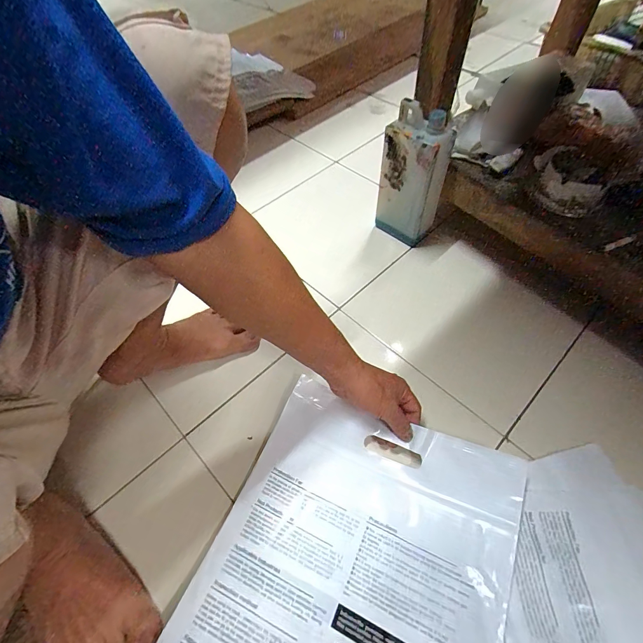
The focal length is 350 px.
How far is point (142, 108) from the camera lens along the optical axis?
0.223 meters

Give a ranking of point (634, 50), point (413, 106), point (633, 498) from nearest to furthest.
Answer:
1. point (633, 498)
2. point (413, 106)
3. point (634, 50)

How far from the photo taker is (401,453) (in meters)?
0.448

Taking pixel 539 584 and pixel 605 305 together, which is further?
pixel 605 305

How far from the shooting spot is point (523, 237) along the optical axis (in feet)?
1.855

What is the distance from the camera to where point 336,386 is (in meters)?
0.414

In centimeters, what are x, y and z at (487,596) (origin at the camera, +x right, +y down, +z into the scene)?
(16.8, 27.8, 35.7)

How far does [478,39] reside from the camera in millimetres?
1315

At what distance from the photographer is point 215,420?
0.489 metres

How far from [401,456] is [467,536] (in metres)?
0.106

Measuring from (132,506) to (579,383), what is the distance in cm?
71.2

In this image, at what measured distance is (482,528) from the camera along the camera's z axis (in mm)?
383

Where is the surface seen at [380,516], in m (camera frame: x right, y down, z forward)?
(0.068, 0.226, 0.410)

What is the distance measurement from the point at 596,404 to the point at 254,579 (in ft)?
1.977

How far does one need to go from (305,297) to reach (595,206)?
0.440 metres

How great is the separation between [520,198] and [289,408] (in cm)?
46.5

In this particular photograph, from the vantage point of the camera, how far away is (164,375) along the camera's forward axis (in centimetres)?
52.4

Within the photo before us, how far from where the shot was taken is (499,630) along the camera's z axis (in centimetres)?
34.7

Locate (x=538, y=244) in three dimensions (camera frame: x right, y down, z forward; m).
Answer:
(0.343, -0.122, 0.560)

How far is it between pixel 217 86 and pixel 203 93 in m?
0.013

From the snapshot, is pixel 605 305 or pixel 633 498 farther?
pixel 605 305

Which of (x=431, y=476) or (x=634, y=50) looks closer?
(x=431, y=476)

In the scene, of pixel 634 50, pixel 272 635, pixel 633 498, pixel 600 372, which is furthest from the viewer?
pixel 634 50
